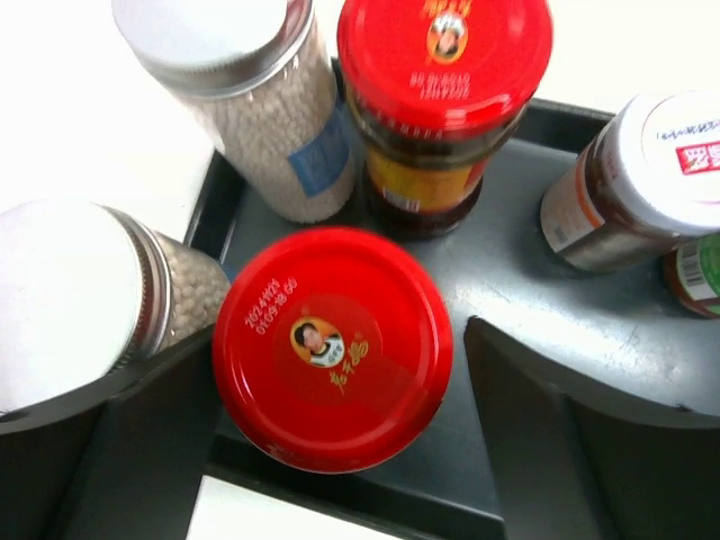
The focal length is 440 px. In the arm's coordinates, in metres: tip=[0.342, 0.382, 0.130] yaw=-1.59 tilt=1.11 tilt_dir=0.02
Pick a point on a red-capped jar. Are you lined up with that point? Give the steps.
Red-capped jar: at (333, 338)
Spot straight below the gripper: (347, 331)
Error right in the image ~ 0.000 m
Error up in the image ~ -0.005 m
Image right, in the arm's axes = (cos(yaw), sin(yaw)) = (cos(-1.59), sin(-1.59)) = (-0.019, -1.000)
Image up, in the arm's axes = (-sin(yaw), cos(yaw)) = (1.000, -0.019)
Move = error right * image right + error up * image up = 0.000 * (-0.019, -1.000) + (-0.005) * (1.000, -0.019) = (-0.005, 0.000) m
Target = tip + move = (0.342, 0.382) + (-0.005, 0.000) = (0.337, 0.382) m
Length of the move = sqrt((-0.005)**2 + 0.000**2) = 0.005 m
Lined up (within 0.02 m)? 0.005 < 0.02, so yes
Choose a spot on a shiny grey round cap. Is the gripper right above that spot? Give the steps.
Shiny grey round cap: at (208, 47)
Spot straight below the gripper: (347, 331)
Error right in the image ~ -0.031 m
Error up in the image ~ 0.073 m
Image right, in the arm's axes = (cos(yaw), sin(yaw)) = (cos(-1.59), sin(-1.59)) = (-0.019, -1.000)
Image up, in the arm's axes = (-sin(yaw), cos(yaw)) = (1.000, -0.019)
Move = error right * image right + error up * image up = -0.031 * (-0.019, -1.000) + 0.073 * (1.000, -0.019) = (0.074, 0.030) m
Target = tip + move = (0.342, 0.382) + (0.074, 0.030) = (0.416, 0.412) m
Length of the move = sqrt(0.074**2 + 0.030**2) = 0.080 m
Lined up (within 0.02 m)? 0.080 >= 0.02, so no
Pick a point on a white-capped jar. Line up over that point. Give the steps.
White-capped jar: at (245, 64)
Spot straight below the gripper: (347, 331)
Error right in the image ~ -0.022 m
Error up in the image ~ 0.071 m
Image right, in the arm's axes = (cos(yaw), sin(yaw)) = (cos(-1.59), sin(-1.59)) = (-0.019, -1.000)
Image up, in the arm's axes = (-sin(yaw), cos(yaw)) = (1.000, -0.019)
Move = error right * image right + error up * image up = -0.022 * (-0.019, -1.000) + 0.071 * (1.000, -0.019) = (0.071, 0.021) m
Target = tip + move = (0.342, 0.382) + (0.071, 0.021) = (0.413, 0.403) m
Length of the move = sqrt(0.071**2 + 0.021**2) = 0.074 m
Lined up before the move (within 0.02 m)? 0.074 >= 0.02, so no
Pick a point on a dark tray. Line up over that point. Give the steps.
Dark tray: at (615, 326)
Spot straight below the gripper: (347, 331)
Error right in the image ~ 0.136 m
Error up in the image ~ 0.011 m
Image right, in the arm's axes = (cos(yaw), sin(yaw)) = (cos(-1.59), sin(-1.59)) = (-0.019, -1.000)
Image up, in the arm's axes = (-sin(yaw), cos(yaw)) = (1.000, -0.019)
Move = error right * image right + error up * image up = 0.136 * (-0.019, -1.000) + 0.011 * (1.000, -0.019) = (0.008, -0.136) m
Target = tip + move = (0.342, 0.382) + (0.008, -0.136) = (0.350, 0.246) m
Length of the move = sqrt(0.008**2 + (-0.136)**2) = 0.136 m
Lined up before the move (within 0.02 m)? 0.136 >= 0.02, so no
